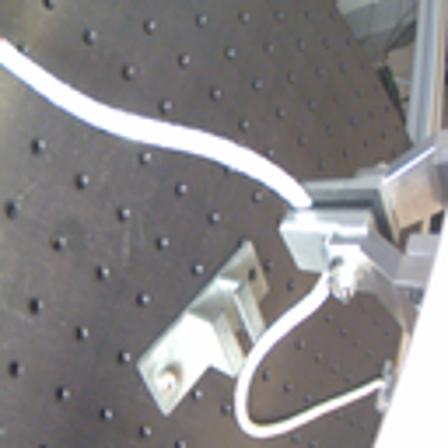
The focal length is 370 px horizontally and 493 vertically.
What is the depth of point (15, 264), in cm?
14.7
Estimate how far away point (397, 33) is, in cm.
68.8
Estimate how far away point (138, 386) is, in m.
0.182
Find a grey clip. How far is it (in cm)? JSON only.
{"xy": [215, 327], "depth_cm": 17.7}
